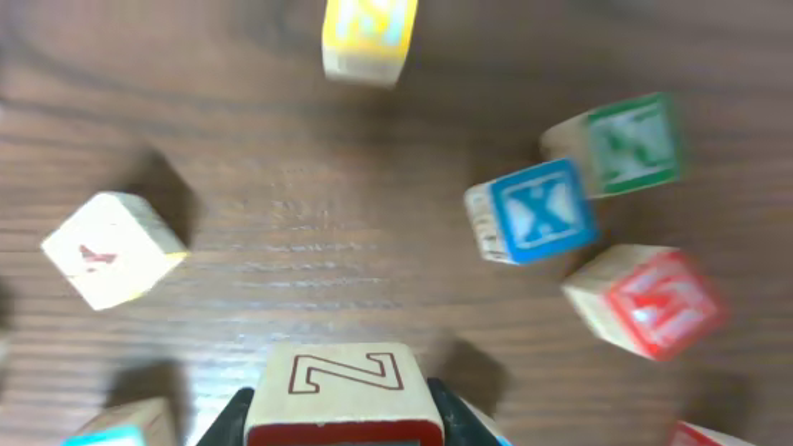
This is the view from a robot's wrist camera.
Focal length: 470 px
Sweeping your gaze down the frame from its upper edge, which would you notice first, the red-edged block at 643,299 or the blue block at 544,214? -> the blue block
Compared with the red-edged block at 643,299, does the blue block at 544,214 have more room between it and the photo's top edge? -> no
The red-edged block at 643,299 sits toward which compass direction, west or east, if this photo was taken with the camera level and looking north? -> east
